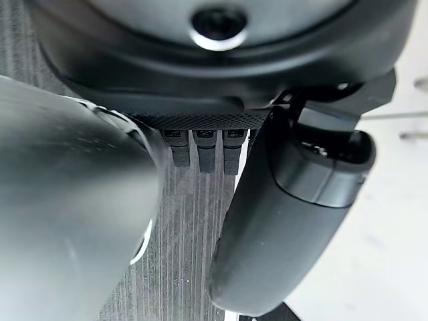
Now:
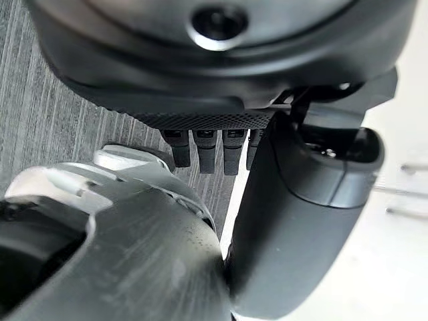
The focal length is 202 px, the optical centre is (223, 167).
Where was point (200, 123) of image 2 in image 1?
on the gripper
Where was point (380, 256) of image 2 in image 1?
[393, 187]
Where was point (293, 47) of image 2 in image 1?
on the gripper
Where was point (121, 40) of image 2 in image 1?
on the gripper
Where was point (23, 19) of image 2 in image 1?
out of view
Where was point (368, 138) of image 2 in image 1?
on the gripper
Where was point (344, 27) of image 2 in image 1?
on the gripper
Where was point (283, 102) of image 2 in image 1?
on the gripper
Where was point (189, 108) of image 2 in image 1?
on the gripper
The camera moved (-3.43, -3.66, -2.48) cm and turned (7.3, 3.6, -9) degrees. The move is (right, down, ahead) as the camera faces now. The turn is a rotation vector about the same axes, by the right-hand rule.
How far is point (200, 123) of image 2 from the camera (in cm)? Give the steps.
Same point in image 1: it moves with the camera, so can't triangulate
Depth ≈ 10.1 cm
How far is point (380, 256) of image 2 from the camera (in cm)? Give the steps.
Same point in image 1: (393, 187)
Lens distortion: small
Corrected for the turn = (393, 187) rotated by (-7.3, -3.6, 9) degrees = (370, 237)
Parallax in y = 237 - 256 = -19 px
Pixels from centre = 237 - 167 = 70 px
Depth = (focal length * move down - pixels from centre * move ahead) / parallax = (202 * (-3.66) - 70 * (-2.48)) / (-19) = (-739.32 - (-173.6)) / (-19) = -565.72 / (-19) = 29.8 cm
